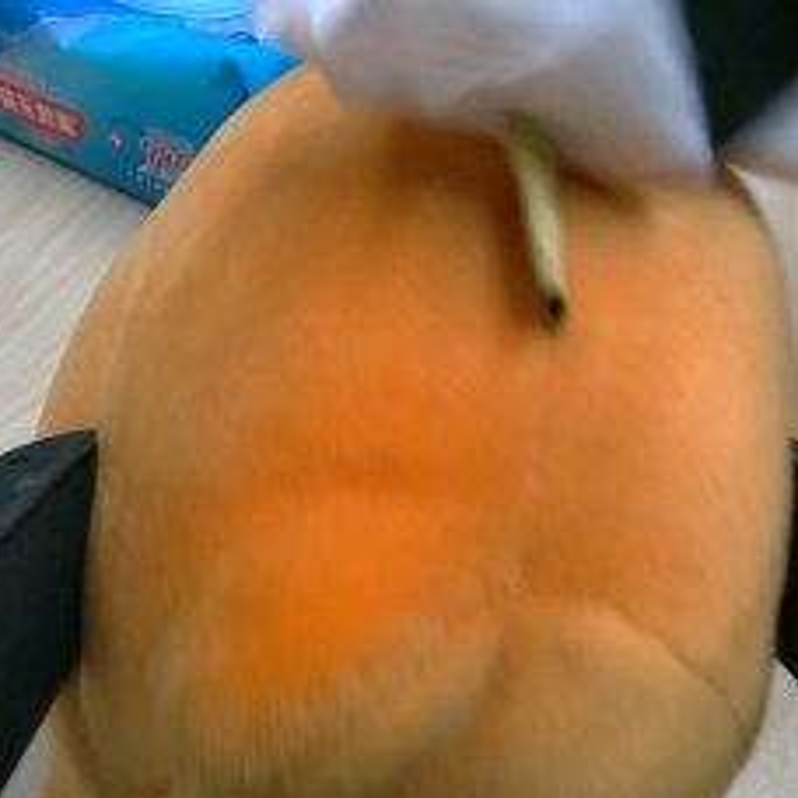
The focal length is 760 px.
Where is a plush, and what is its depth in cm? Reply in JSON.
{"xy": [435, 565], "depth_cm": 6.4}
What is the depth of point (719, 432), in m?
0.07
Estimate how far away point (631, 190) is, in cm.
7.0
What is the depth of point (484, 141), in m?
0.07
